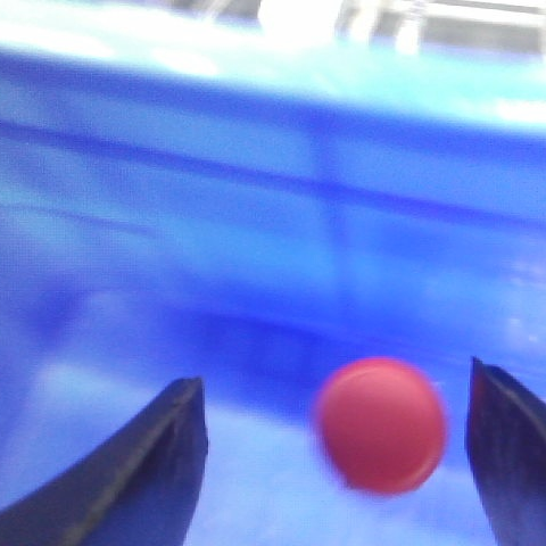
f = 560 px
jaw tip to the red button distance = 6.2 centimetres.
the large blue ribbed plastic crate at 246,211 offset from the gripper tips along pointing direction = 6.7 centimetres.
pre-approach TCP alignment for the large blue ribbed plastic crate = Left: 2.8 centimetres, up: 2.5 centimetres.
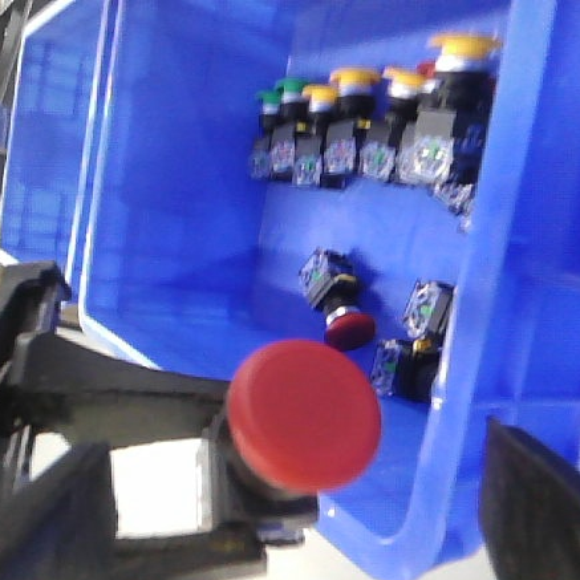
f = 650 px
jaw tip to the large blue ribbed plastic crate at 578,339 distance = 15.7 centimetres.
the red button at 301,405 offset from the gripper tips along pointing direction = 4.3 centimetres.
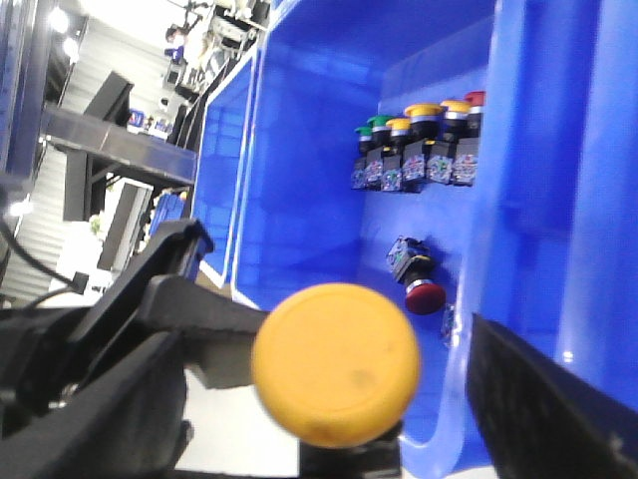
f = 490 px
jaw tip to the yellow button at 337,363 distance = 0.3 centimetres.
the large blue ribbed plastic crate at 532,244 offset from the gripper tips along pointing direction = 8.9 centimetres.
